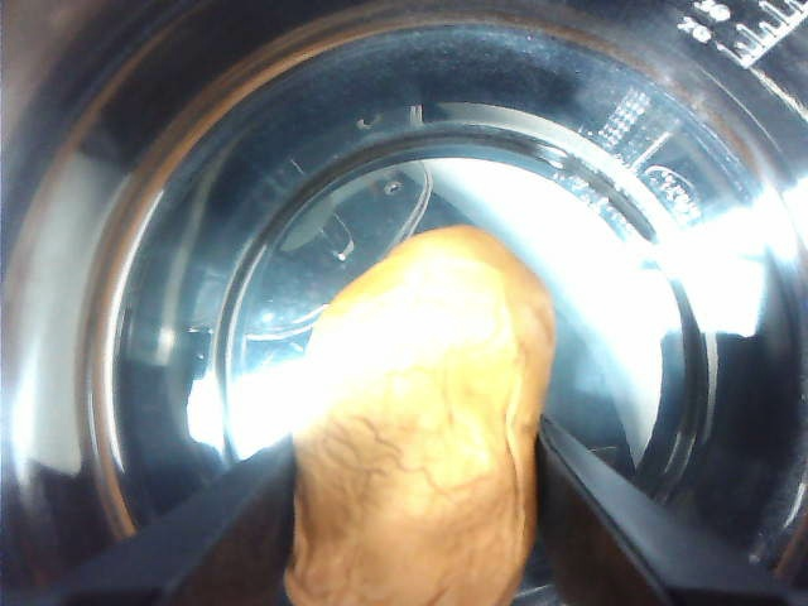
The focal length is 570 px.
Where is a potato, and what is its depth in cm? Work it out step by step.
Position in the image: (431, 352)
Edge pixels: (326, 410), (536, 431)
Span in pixels = √((536 − 326)² + (431 − 410)²) = 211 px
Actual span ≈ 3.7 cm
Distance from the camera = focal length × actual span / span in pixels = 570 × 3.7 / 211 = 10.0 cm
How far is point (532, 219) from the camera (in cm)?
17.2
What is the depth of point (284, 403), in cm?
17.0
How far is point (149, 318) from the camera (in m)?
0.15
